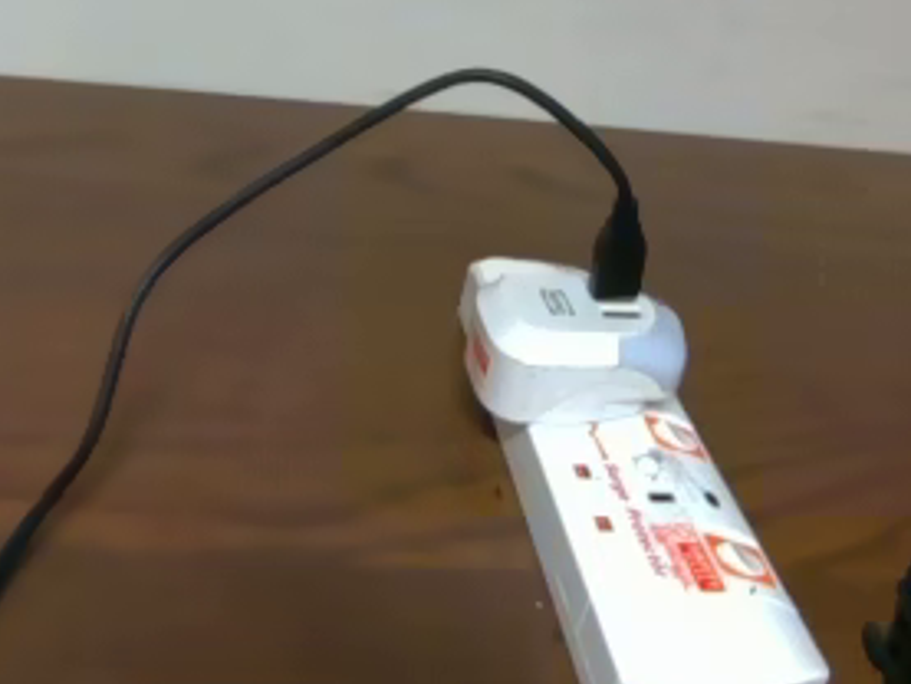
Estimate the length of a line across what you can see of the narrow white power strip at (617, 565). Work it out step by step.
Actual span: about 6.4 cm
Edges: (549, 590), (744, 520)
Span in the image = sqrt((744 - 549)^2 + (590 - 520)^2) = 207 px
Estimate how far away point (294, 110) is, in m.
0.61
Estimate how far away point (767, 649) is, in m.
0.28
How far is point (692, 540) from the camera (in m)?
0.31
